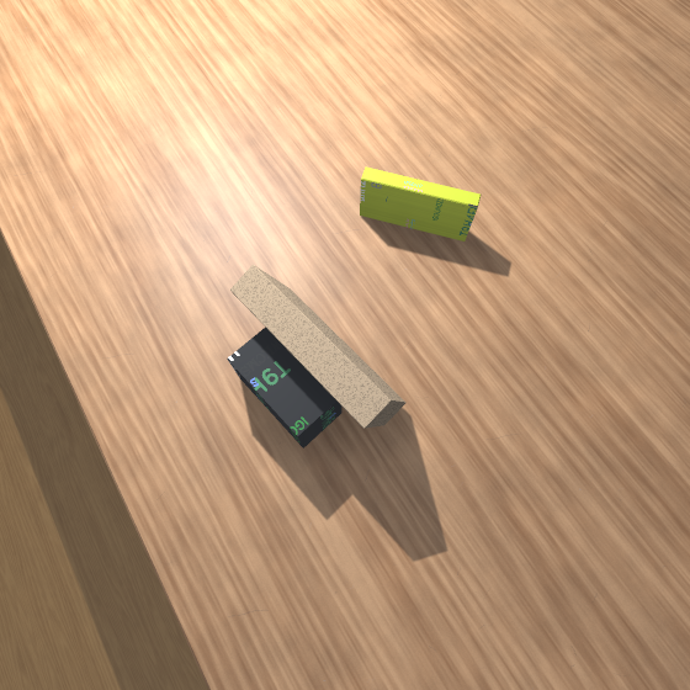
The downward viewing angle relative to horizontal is 68 degrees.
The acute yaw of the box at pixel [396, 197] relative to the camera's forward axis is 72 degrees.
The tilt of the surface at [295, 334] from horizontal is 20 degrees.
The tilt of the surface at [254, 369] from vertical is 90 degrees.
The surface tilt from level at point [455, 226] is 90 degrees.
